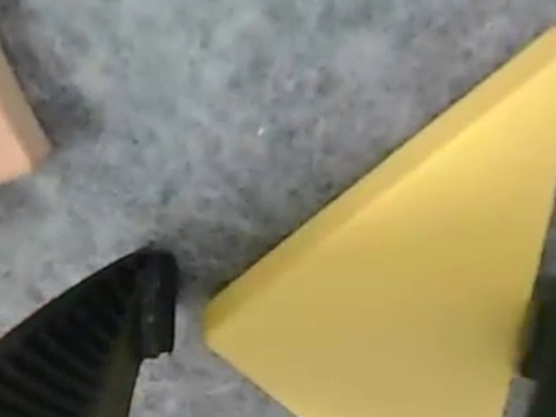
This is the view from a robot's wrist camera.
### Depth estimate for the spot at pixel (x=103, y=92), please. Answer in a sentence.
The z-distance from the camera to the spot at pixel (x=103, y=92) is 100 mm.

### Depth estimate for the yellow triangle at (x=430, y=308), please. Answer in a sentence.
The z-distance from the camera to the yellow triangle at (x=430, y=308) is 112 mm.

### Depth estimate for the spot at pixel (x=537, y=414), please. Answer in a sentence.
The z-distance from the camera to the spot at pixel (x=537, y=414) is 90 mm.

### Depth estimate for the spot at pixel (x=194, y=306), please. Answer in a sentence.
The z-distance from the camera to the spot at pixel (x=194, y=306) is 121 mm.

